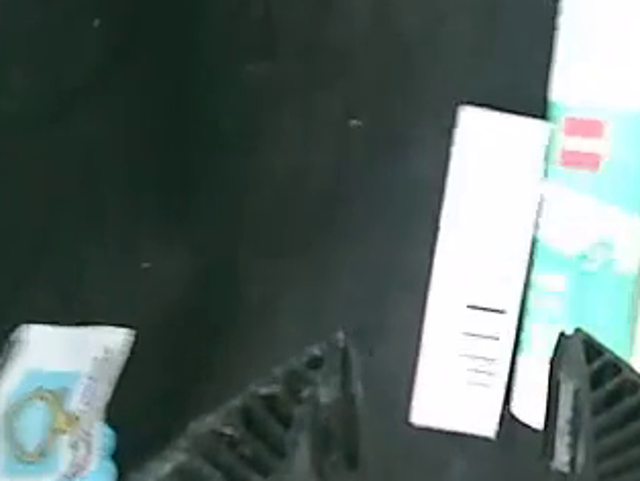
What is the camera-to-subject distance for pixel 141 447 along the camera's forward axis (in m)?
0.197

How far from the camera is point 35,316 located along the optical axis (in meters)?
0.197

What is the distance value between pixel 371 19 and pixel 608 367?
9.3cm

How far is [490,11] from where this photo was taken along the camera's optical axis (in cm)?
17.8

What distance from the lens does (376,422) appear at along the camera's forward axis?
18.9 cm

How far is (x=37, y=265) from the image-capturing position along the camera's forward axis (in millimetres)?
196

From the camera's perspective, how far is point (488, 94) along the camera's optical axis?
0.180 m

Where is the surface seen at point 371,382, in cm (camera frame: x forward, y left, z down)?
(18.8, -1.1, 2.9)

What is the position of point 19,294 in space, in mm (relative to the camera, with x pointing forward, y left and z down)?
(197, 60, 11)

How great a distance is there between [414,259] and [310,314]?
2.4 centimetres

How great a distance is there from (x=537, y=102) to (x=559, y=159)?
13 mm

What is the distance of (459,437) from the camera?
18.6 centimetres

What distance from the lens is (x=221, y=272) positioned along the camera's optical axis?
0.191m

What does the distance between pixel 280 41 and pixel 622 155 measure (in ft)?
0.232

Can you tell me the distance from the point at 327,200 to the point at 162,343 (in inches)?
1.77

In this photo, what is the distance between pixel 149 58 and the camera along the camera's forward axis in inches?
7.45

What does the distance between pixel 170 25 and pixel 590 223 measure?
3.58 inches

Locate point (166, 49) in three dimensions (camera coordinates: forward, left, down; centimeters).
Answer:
(18.9, 3.0, -3.8)
